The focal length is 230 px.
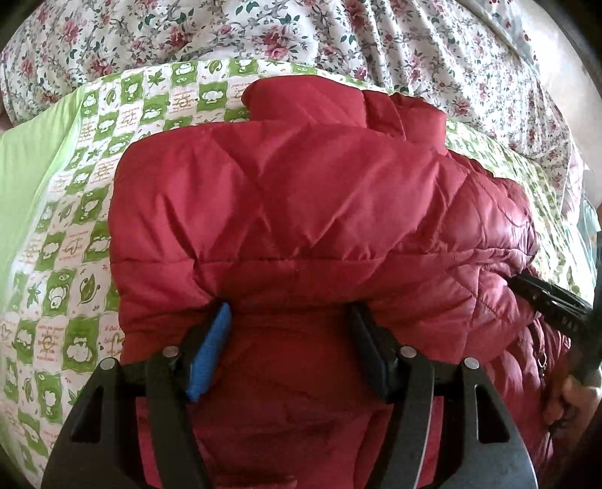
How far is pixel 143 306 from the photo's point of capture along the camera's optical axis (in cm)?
9.4

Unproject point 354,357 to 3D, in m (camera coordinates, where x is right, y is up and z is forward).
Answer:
(0.029, -0.050, 0.093)

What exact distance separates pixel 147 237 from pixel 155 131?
8.72 inches

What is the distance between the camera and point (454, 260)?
0.354 feet

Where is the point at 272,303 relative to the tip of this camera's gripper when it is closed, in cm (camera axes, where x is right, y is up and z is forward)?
(-0.8, 0.8, -2.4)

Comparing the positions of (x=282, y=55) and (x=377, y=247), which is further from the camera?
(x=282, y=55)

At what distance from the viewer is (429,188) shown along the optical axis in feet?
0.346

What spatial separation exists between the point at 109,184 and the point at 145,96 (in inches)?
5.70

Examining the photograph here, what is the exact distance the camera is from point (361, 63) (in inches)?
10.16

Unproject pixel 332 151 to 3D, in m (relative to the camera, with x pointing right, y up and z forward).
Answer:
(0.020, 0.045, 0.103)

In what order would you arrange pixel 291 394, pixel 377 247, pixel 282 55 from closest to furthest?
pixel 291 394
pixel 377 247
pixel 282 55

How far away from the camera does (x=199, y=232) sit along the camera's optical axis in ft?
0.319

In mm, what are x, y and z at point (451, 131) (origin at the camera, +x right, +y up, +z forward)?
(293, 208, 308)

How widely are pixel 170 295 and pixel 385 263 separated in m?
0.103

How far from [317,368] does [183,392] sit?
57mm

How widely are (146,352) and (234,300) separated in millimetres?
52

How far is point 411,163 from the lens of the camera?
0.349 ft

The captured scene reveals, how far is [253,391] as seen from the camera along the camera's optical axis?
0.275ft

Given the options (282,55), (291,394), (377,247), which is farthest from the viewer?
(282,55)

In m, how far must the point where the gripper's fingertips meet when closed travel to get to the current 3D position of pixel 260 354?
0.039

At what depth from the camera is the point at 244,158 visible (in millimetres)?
101

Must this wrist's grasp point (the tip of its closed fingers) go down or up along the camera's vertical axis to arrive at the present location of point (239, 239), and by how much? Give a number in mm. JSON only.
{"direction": "up", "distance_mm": 38}

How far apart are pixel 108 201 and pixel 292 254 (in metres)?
0.204

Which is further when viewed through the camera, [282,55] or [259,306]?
[282,55]

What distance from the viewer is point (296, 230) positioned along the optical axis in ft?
0.322

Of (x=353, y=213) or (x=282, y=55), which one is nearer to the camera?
(x=353, y=213)

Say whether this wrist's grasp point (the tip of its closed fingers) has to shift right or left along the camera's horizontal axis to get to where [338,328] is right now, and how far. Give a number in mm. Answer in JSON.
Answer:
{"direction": "right", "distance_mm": 24}
